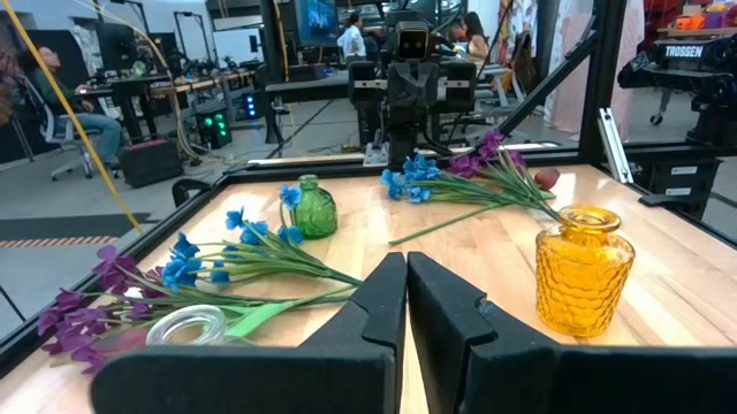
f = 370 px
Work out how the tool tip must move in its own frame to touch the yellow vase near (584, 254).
right 155 millimeters / down 75 millimeters / forward 164 millimeters
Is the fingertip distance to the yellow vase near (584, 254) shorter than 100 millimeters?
no
